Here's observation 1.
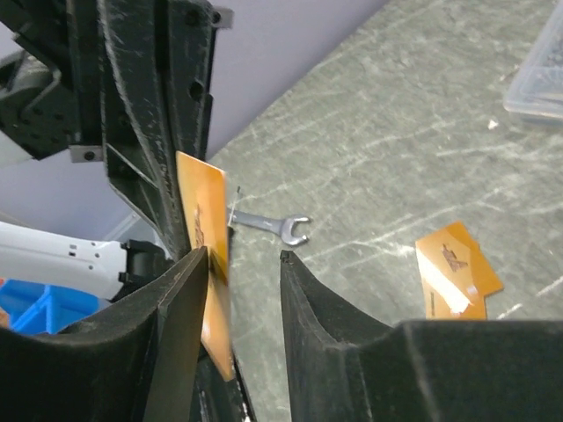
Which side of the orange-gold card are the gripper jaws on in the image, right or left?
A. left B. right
A. left
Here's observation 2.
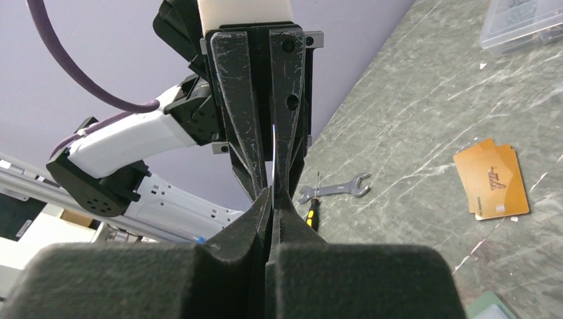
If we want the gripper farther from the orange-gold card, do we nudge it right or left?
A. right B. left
B. left
